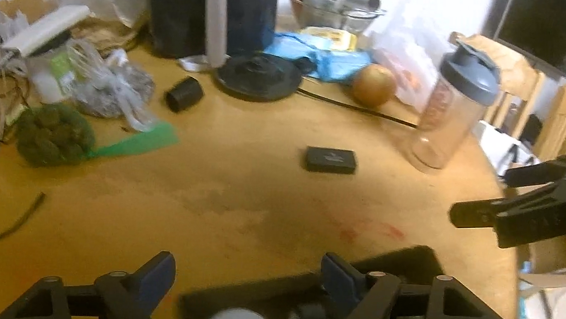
- Euclidean the round wooden table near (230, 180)–the small black cylinder near (185, 93) (centimeters): 14.7
- length estimate for the small black cylinder (centimeters): 5.6
- the round wooden table depth estimate (centimeters): 35.5
